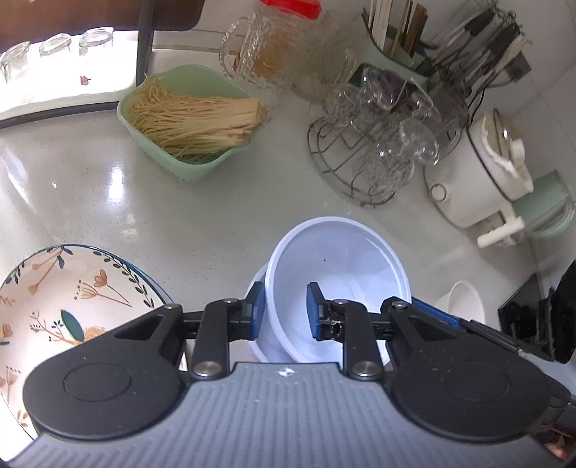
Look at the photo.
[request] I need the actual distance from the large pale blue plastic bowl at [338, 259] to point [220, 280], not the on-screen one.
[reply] about 12 cm
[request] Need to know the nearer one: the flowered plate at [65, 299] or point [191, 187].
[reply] the flowered plate at [65, 299]
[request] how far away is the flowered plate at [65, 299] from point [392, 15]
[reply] about 63 cm
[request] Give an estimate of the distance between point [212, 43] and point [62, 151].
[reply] about 32 cm
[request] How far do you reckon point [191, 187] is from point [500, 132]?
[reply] about 47 cm
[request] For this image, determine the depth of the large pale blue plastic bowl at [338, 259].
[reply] about 21 cm
